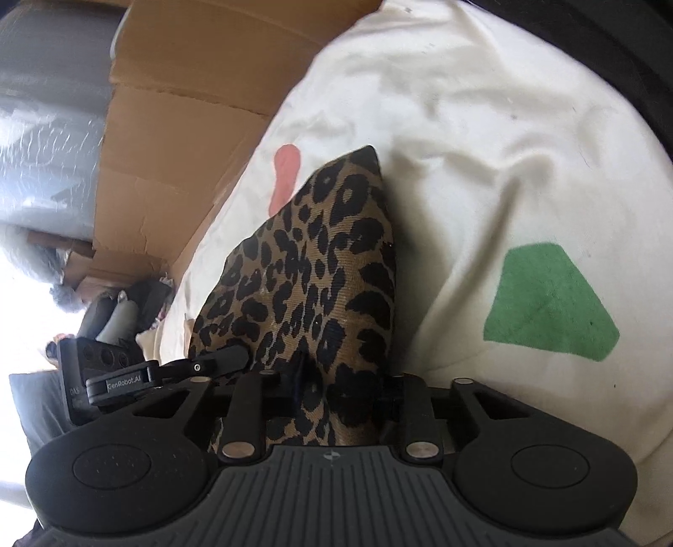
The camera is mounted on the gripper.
the cardboard at (177, 126) or pixel (404, 128) farther away: cardboard at (177, 126)
the sheet at (484, 126)/pixel (481, 513) farther from lens: sheet at (484, 126)
pixel (204, 42) camera depth (inches): 8.9
depth at pixel (522, 292) (inches): 4.1
pixel (160, 75) distance from lens (inches): 9.7
distance from the sheet at (484, 126) to pixel (160, 75) (inches): 13.0
